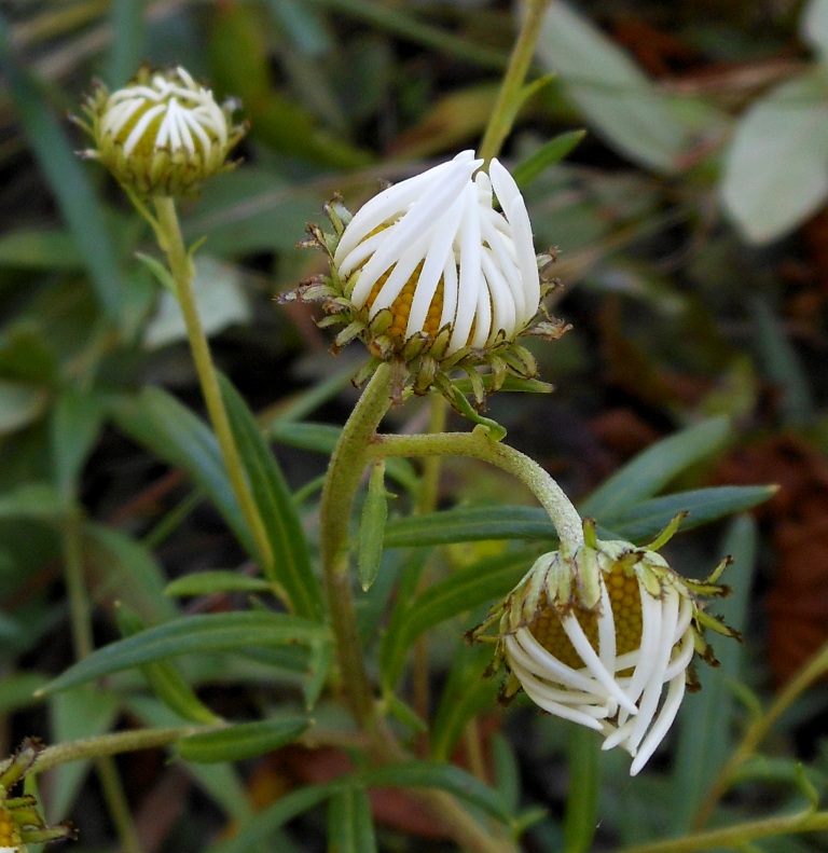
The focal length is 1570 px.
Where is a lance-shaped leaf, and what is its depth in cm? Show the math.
Pixel: (193, 642)
Endpoints: (38, 691), (325, 629)
Span in the image = √((325 − 38)² + (691 − 629)²) = 294 px
True span ≈ 2.8 cm
Distance = focal length × true span ÷ span in the image = 1570 × 2.8 ÷ 294 = 15.0 cm
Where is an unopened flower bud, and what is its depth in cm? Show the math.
Pixel: (438, 274)
Endpoints: (317, 244), (543, 293)
Span in the image = √((543 − 317)² + (293 − 244)²) = 231 px
True span ≈ 1.8 cm
Distance = focal length × true span ÷ span in the image = 1570 × 1.8 ÷ 231 = 12.2 cm
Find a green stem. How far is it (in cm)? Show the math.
Pixel: (208, 371)
Endpoints: (160, 196), (266, 575)
Span in the image = √((266 − 160)² + (575 − 196)²) = 394 px
True span ≈ 3.9 cm
Distance = focal length × true span ÷ span in the image = 1570 × 3.9 ÷ 394 = 15.5 cm
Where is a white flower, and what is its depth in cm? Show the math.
Pixel: (607, 638)
Endpoints: (514, 589), (695, 686)
Span in the image = √((695 − 514)² + (686 − 589)²) = 205 px
True span ≈ 1.6 cm
Distance = focal length × true span ÷ span in the image = 1570 × 1.6 ÷ 205 = 12.3 cm
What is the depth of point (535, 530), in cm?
14.2
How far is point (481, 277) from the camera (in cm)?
12.3
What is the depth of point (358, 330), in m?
0.125
